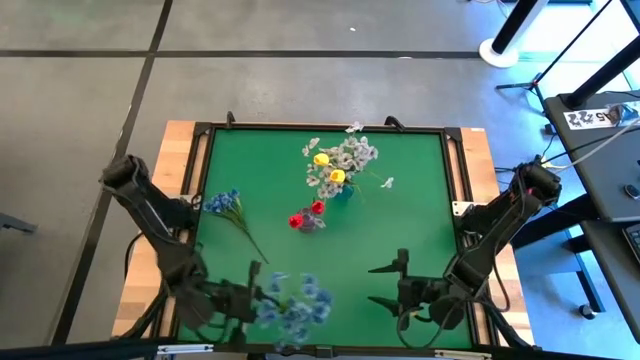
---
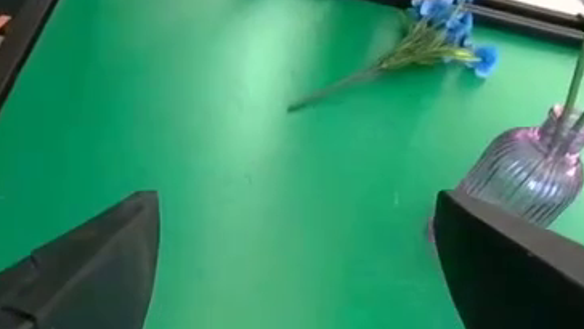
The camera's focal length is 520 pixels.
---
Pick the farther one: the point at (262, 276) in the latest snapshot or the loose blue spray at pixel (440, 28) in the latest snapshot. loose blue spray at pixel (440, 28) in the latest snapshot
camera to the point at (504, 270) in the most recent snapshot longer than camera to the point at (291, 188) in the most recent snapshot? No.
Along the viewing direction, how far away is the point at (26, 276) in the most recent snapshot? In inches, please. 2.6
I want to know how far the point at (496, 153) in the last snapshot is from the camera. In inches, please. 13.5
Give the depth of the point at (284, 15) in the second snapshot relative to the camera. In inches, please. 22.8
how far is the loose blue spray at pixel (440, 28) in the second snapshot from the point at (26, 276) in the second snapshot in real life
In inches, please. 23.3
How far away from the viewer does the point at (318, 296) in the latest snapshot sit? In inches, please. 13.4
